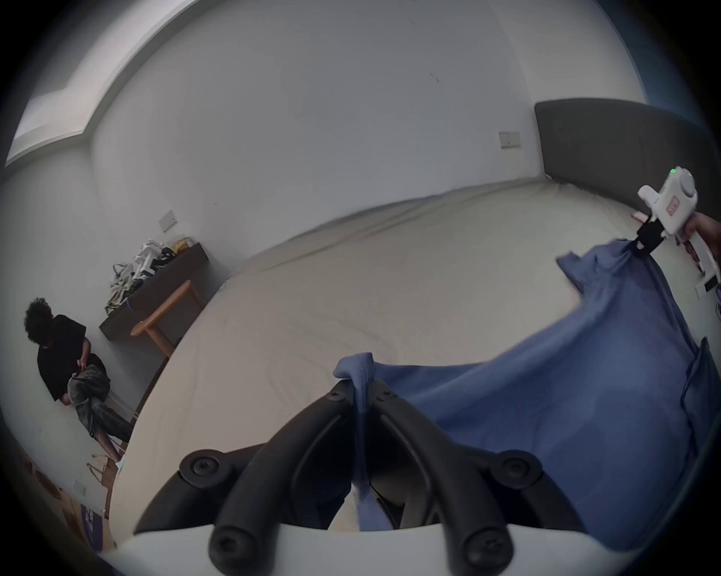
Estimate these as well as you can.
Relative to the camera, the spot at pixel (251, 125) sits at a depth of 78.7 centimeters.
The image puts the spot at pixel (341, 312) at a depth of 45.7 centimeters.
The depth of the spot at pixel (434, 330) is 33.6 centimeters.
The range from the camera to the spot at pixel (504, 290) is 34.9 centimeters.
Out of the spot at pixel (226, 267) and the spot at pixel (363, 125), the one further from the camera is the spot at pixel (226, 267).
